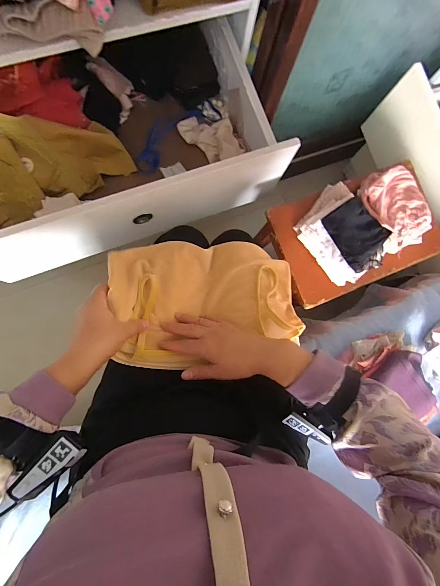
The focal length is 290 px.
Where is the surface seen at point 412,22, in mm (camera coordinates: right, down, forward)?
(384, -535, 612)

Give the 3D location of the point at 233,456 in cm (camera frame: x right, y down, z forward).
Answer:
(1.3, 15.9, 26.4)

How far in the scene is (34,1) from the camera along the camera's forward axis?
1.442 feet

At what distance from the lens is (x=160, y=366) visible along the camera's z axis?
388mm

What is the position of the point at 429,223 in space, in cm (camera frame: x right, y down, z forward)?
(42.5, -13.6, 58.9)

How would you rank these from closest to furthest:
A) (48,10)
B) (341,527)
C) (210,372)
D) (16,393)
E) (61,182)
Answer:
(341,527) < (16,393) < (210,372) < (48,10) < (61,182)

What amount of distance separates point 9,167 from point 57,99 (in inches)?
6.32

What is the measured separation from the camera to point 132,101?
67.0cm

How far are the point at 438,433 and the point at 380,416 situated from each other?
0.379 m

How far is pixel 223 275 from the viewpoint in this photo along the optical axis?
1.570ft

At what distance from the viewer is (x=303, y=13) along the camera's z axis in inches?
18.95

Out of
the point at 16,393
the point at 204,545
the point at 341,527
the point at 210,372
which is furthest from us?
the point at 210,372

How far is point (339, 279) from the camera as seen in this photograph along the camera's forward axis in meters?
0.570

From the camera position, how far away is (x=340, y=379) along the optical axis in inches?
12.72

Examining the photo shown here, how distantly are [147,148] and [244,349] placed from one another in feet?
1.731

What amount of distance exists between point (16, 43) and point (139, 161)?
24.4 centimetres

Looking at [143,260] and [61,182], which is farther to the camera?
[61,182]

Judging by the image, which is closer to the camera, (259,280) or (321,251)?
(259,280)

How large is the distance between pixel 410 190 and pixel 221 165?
0.383 m

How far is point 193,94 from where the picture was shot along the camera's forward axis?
684mm

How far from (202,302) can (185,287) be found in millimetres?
36

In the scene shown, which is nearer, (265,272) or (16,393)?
(16,393)

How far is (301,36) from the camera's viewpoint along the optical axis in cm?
51.9
